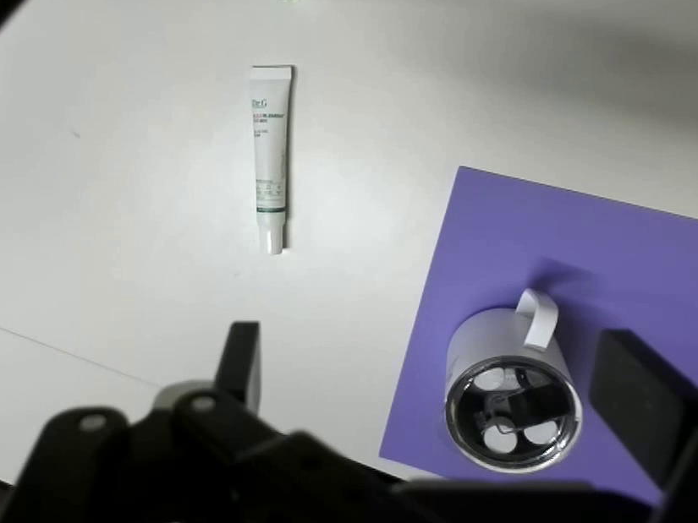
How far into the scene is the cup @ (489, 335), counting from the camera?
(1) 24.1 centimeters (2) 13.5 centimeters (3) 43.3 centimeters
3
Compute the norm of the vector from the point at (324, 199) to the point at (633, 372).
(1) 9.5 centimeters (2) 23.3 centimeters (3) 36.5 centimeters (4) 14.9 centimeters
3
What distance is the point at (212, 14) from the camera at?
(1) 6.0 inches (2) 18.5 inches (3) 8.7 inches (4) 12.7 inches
2
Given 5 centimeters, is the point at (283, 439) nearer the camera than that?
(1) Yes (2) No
2
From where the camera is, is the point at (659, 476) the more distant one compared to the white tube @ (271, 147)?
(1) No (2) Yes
1
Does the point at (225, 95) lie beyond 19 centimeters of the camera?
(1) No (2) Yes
2
